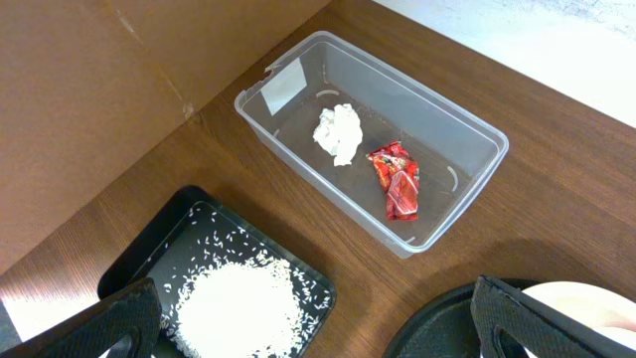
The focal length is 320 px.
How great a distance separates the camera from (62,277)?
46.2cm

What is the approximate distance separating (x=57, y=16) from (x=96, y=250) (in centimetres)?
31.4

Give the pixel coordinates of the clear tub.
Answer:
(437, 133)

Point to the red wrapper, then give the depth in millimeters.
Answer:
(395, 179), 442 millimeters

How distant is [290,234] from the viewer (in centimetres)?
45.6

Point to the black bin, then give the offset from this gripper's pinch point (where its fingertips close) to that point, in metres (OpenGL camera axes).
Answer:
(139, 264), offset (-0.252, -0.084, -0.353)

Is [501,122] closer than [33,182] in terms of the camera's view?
No

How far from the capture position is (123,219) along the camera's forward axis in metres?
0.493

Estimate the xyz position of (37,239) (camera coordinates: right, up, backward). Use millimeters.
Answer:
(-428, -90, -482)

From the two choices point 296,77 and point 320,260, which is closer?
point 320,260

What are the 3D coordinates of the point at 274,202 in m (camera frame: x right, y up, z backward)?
(-0.068, -0.033, -0.480)

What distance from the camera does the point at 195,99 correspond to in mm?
551

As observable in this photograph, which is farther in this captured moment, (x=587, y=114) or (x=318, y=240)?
(x=587, y=114)

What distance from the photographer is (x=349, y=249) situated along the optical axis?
439mm

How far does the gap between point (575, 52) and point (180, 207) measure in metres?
0.617

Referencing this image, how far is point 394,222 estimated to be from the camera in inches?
17.63

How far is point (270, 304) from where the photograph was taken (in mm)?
413

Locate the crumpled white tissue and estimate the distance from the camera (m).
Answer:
[339, 133], 0.474 m

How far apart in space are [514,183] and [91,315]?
510 millimetres

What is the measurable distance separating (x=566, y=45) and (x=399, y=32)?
0.266 m

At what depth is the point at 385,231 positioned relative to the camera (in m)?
0.358
